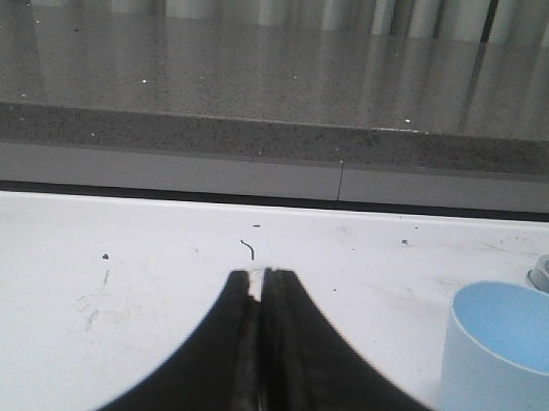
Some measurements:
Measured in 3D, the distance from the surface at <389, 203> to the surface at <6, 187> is 40.8 centimetres.
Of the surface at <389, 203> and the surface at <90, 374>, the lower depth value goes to the surface at <90, 374>.
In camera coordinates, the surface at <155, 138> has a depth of 51.0 centimetres.
